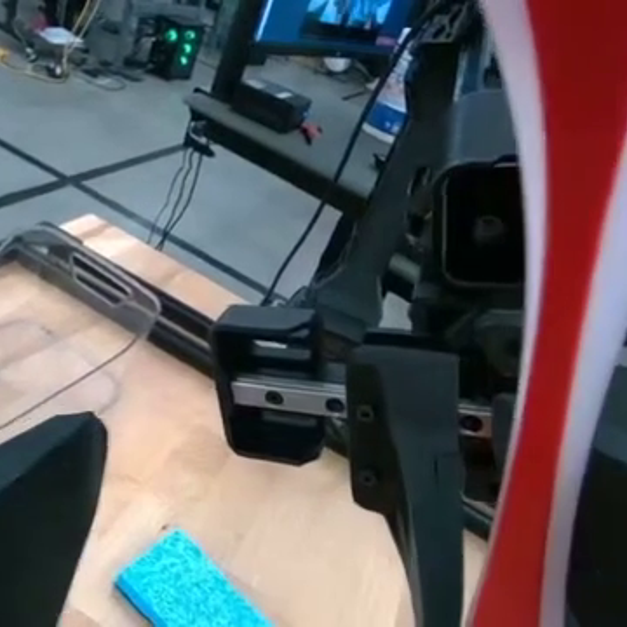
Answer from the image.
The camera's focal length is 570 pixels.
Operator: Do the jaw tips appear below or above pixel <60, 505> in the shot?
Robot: Above.
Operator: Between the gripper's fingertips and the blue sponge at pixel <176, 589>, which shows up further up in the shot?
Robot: The gripper's fingertips.
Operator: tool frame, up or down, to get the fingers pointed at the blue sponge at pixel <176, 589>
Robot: Down.
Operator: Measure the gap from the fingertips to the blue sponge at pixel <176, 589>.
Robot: 13.7 in.
